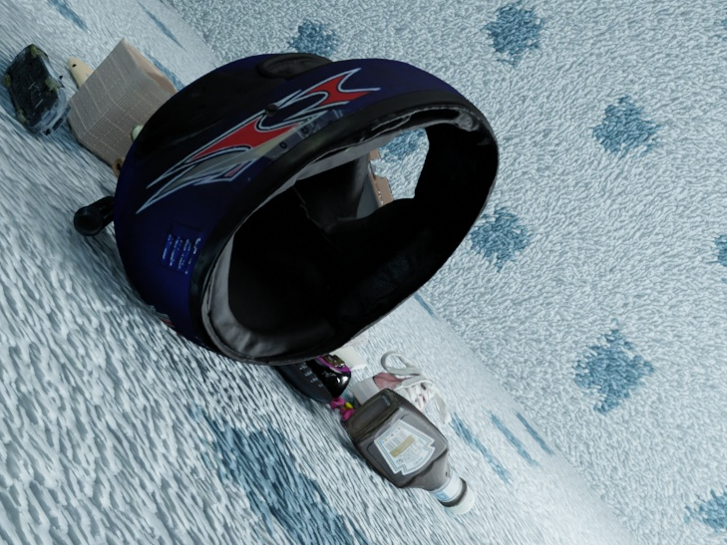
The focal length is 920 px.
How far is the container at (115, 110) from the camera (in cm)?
105.3
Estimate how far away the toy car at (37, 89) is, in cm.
93.6
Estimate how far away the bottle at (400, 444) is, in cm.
101.1
